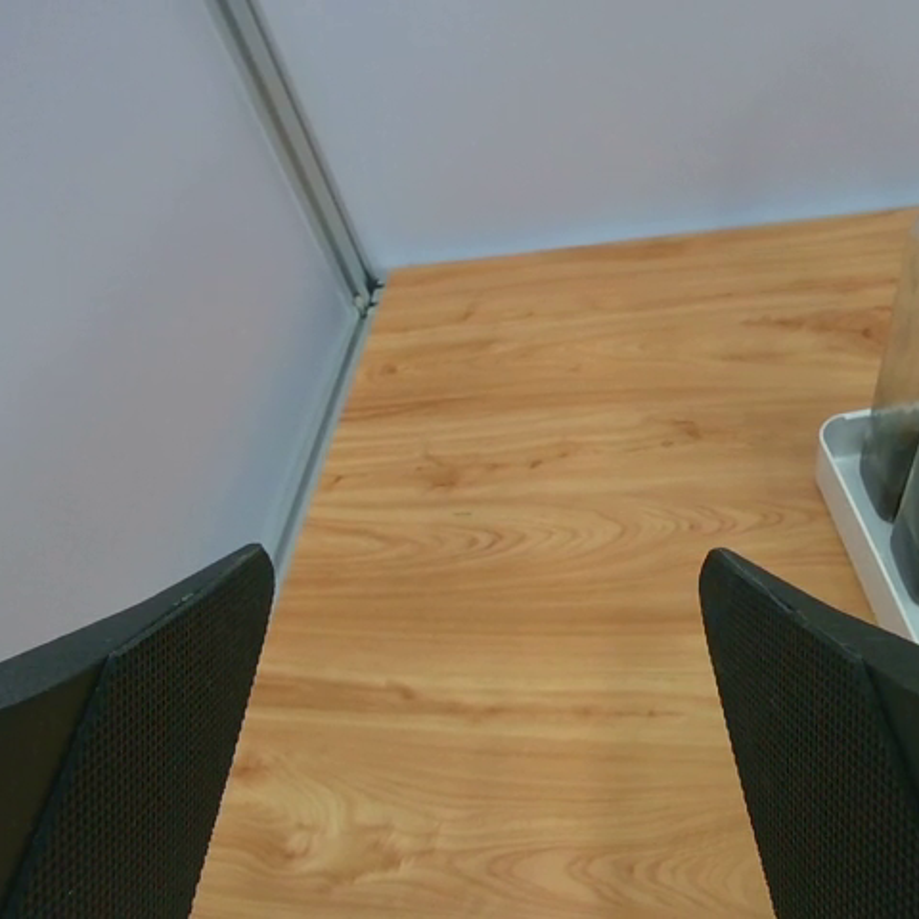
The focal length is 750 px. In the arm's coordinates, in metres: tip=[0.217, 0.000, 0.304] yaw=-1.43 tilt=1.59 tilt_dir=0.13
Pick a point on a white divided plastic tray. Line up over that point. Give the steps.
White divided plastic tray: pixel (864, 535)
Going straight down, the gripper lands at: (634, 895)
Gap right in the image ~ 0.151 m
Gap up in the image ~ 0.163 m
Image right, in the arm's axes = (cos(yaw), sin(yaw)) = (cos(-1.43), sin(-1.43)) = (0.140, -0.990)
Image up, in the arm's axes = (-sin(yaw), cos(yaw)) = (0.990, 0.140)
Move = gap right * image right + gap up * image up = 0.151 * (0.140, -0.990) + 0.163 * (0.990, 0.140) = (0.183, -0.127) m
New position = tip + move = (0.217, 0.000) + (0.183, -0.127) = (0.400, -0.127) m
Length of the move = sqrt(0.183**2 + (-0.127)**2) = 0.223 m
Already lined up (within 0.02 m)? 0.223 >= 0.02, so no
